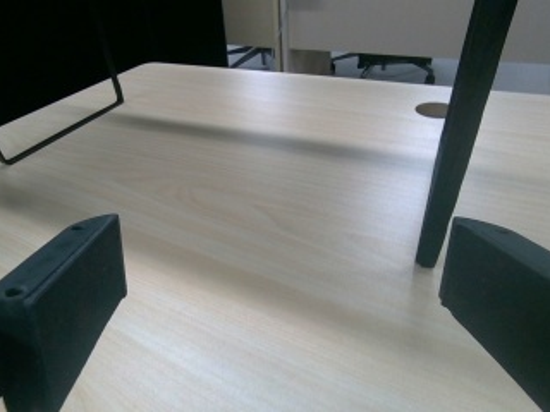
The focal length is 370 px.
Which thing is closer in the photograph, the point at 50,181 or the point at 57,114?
the point at 50,181

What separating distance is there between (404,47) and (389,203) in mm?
1444

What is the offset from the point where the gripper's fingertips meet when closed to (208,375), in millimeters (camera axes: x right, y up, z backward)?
(-30, -69, -51)

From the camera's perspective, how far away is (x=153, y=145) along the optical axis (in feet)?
1.16

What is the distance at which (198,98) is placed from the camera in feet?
1.47

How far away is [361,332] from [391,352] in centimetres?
1.6

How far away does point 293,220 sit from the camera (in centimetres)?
25.2

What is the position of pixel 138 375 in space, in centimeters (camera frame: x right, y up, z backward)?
(-6.2, -7.7, -16.4)

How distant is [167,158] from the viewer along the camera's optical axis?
1.082 ft

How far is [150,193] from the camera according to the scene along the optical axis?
0.940ft

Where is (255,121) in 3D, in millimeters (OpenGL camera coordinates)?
(-21, 87, -384)

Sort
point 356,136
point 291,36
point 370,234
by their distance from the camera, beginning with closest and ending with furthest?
point 370,234 → point 356,136 → point 291,36

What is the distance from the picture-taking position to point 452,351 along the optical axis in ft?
0.57

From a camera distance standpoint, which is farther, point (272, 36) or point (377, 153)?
point (272, 36)

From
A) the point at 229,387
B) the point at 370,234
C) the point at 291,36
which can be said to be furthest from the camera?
the point at 291,36

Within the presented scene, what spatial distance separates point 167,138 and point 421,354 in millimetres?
291

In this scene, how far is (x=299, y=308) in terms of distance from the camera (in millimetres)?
196

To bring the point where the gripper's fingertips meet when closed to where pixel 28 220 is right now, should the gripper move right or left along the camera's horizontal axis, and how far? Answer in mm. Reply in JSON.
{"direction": "left", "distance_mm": 184}

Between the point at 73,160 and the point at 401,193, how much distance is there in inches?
11.35

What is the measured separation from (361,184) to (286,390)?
0.544 ft

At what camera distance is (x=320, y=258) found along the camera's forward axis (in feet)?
0.73

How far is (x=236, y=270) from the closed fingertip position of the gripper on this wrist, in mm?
113

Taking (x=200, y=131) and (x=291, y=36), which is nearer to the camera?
(x=200, y=131)

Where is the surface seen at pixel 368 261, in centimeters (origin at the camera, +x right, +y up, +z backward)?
(5.3, -3.2, -21.9)

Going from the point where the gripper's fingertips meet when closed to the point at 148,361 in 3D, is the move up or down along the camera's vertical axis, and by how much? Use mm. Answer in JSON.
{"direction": "down", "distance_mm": 66}

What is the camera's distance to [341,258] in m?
0.22

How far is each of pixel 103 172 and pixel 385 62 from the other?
236.1 centimetres
